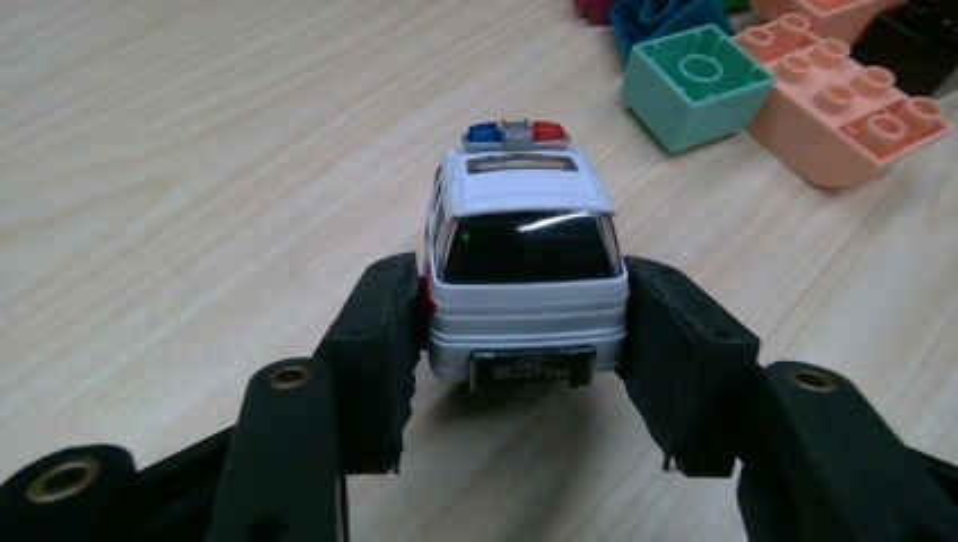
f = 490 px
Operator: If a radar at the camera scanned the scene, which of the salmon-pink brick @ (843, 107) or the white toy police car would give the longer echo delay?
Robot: the salmon-pink brick
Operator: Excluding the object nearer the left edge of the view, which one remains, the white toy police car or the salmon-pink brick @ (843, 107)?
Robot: the salmon-pink brick
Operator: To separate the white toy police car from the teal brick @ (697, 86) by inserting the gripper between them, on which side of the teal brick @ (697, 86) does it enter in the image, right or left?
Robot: left
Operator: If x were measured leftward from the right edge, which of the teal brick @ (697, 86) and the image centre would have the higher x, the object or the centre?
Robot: the centre
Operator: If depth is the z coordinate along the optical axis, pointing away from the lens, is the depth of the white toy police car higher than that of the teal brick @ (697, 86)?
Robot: no
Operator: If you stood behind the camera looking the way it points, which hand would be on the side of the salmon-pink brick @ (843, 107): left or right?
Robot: right
